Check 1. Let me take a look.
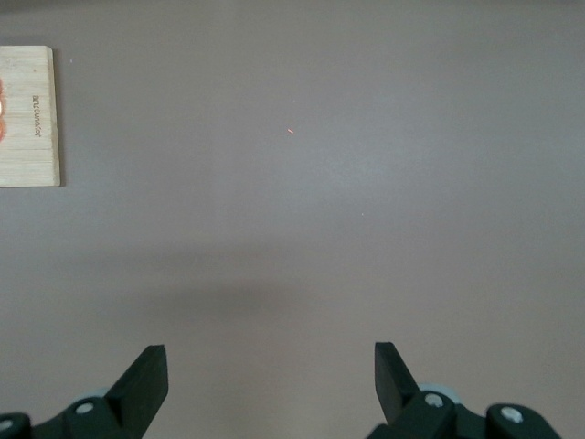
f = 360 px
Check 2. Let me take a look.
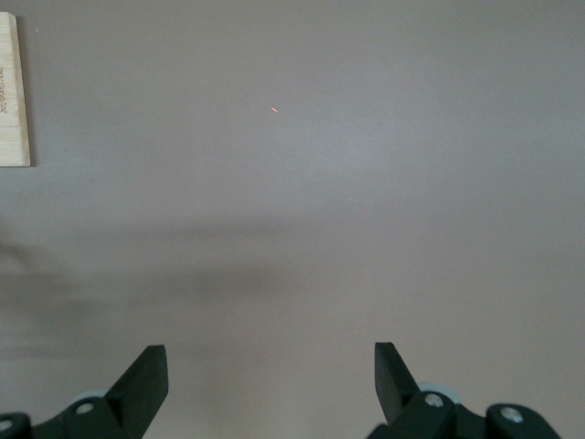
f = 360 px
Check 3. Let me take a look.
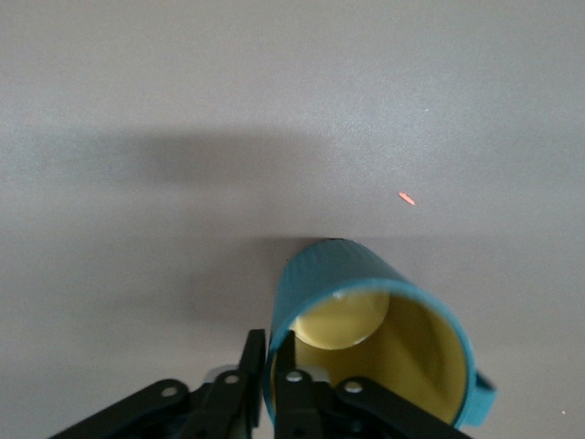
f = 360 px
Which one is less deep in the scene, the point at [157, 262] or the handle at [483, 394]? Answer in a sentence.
The nearer one is the handle at [483, 394].
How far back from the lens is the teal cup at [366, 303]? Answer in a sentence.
The depth is 22.6 centimetres.
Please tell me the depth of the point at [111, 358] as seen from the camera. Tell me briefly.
23.4 centimetres from the camera.
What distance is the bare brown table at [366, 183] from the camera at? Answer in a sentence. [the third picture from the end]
I'd say 62.9 centimetres.
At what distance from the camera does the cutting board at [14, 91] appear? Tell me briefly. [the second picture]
56.2 centimetres.
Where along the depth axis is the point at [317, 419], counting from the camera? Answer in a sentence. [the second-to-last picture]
I'd say 64.9 centimetres.
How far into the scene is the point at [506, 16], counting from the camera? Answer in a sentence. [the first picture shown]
It's 61.1 centimetres away.
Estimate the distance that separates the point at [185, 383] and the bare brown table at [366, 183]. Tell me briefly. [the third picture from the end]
49.5 centimetres
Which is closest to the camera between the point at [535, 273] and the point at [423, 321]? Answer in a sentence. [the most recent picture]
I'd say the point at [423, 321].
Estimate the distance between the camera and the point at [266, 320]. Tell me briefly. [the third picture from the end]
Around 64.4 centimetres.
